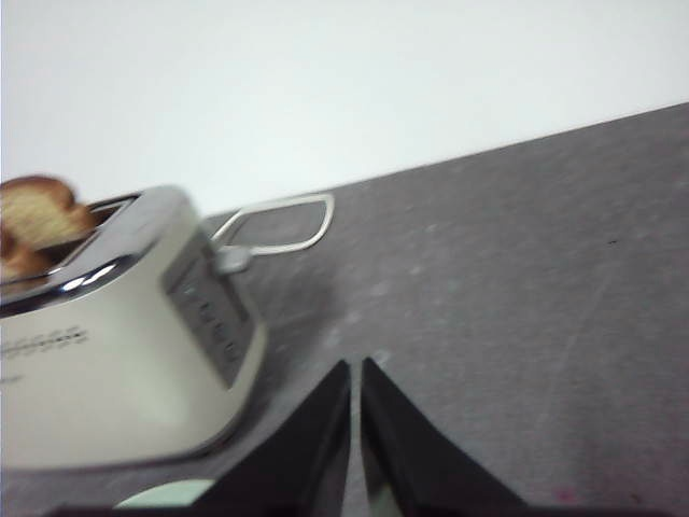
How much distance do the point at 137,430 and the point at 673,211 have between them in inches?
19.80

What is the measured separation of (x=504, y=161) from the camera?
66.7 centimetres

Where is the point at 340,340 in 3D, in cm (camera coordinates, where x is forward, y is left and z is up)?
(45.5, 1.2, -7.9)

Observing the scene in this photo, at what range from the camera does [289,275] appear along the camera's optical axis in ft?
1.92

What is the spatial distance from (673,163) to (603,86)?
168 millimetres

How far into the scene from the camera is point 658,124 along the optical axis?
62.2 cm

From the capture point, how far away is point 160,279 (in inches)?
12.74

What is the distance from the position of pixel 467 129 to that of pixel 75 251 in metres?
0.54

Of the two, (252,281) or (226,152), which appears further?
(226,152)

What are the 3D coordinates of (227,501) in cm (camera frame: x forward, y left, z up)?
(6.7, 1.7, -3.3)

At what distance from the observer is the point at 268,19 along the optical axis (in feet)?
2.12

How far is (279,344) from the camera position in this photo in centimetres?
47.8

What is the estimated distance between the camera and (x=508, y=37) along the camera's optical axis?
0.63 meters

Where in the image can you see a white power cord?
(281,226)

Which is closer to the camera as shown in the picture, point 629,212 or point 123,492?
point 123,492

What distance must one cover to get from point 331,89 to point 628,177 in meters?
0.40

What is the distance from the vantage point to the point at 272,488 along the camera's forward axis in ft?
0.23

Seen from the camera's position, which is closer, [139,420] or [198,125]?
[139,420]
